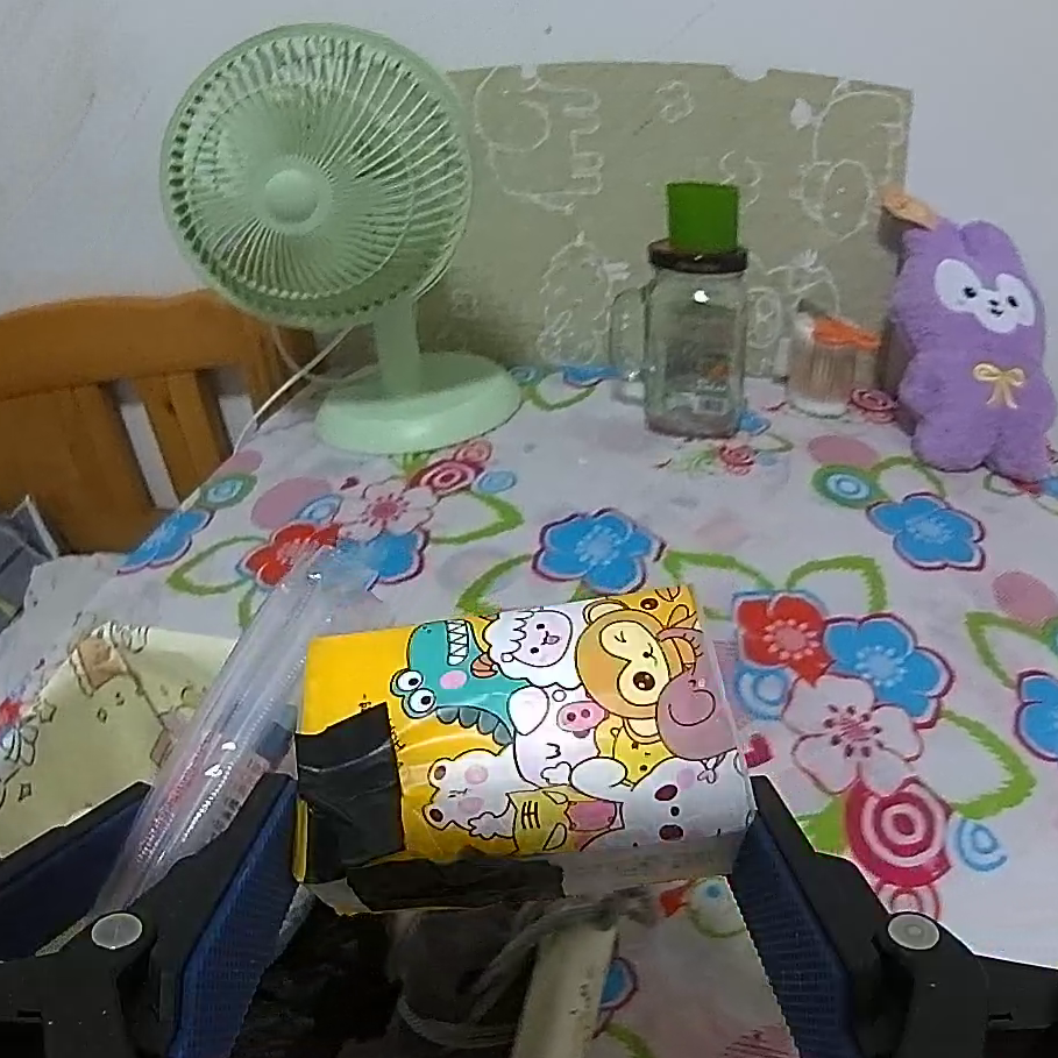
<question>Of the yellow cartoon-print tissue pack or the green desk fan, which one would someone be wrong to call the one on the right in this photo?
[1] the yellow cartoon-print tissue pack [2] the green desk fan</question>
<answer>[2] the green desk fan</answer>
<question>Would a block dropped immediately to the image-left of the green desk fan crowd the space between the green desk fan and the yellow cartoon-print tissue pack?
[1] yes [2] no</question>
<answer>[2] no</answer>
<question>After applying np.flipud to the image, which would appear lower, the green desk fan or the yellow cartoon-print tissue pack?
[1] the yellow cartoon-print tissue pack [2] the green desk fan</question>
<answer>[2] the green desk fan</answer>
<question>To bring the camera into contact with one of the green desk fan or the yellow cartoon-print tissue pack, which needs less travel?
[1] the yellow cartoon-print tissue pack [2] the green desk fan</question>
<answer>[1] the yellow cartoon-print tissue pack</answer>
<question>A curtain is raised over the photo from its bottom edge. Which of the yellow cartoon-print tissue pack or the green desk fan gets covered first?
[1] the green desk fan [2] the yellow cartoon-print tissue pack</question>
<answer>[2] the yellow cartoon-print tissue pack</answer>
